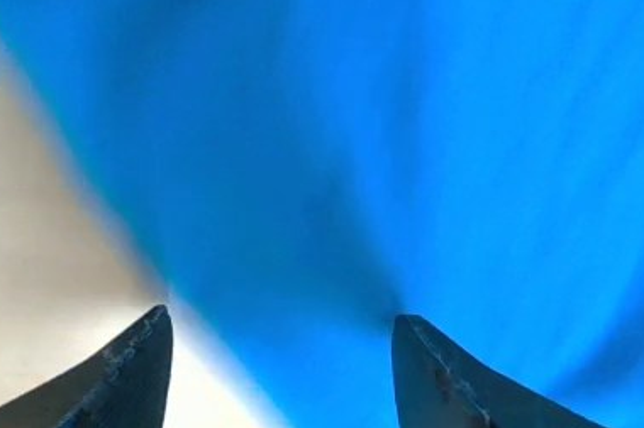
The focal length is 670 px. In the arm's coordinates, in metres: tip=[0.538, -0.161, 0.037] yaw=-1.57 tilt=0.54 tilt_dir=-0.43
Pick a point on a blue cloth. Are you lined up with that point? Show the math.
Blue cloth: at (505, 87)
Spot straight below the gripper: (275, 300)
Error right in the image ~ 0.051 m
Error up in the image ~ 0.049 m
Image right, in the arm's axes = (cos(yaw), sin(yaw)) = (cos(-1.57), sin(-1.57)) = (0.001, -1.000)
Image up, in the arm's axes = (-sin(yaw), cos(yaw)) = (1.000, 0.001)
Move = error right * image right + error up * image up = 0.051 * (0.001, -1.000) + 0.049 * (1.000, 0.001) = (0.049, -0.051) m
New position = tip + move = (0.538, -0.161) + (0.049, -0.051) = (0.587, -0.212) m
Distance to move = sqrt(0.049**2 + (-0.051)**2) = 0.071 m
Lined up (within 0.02 m)? 0.071 >= 0.02, so no
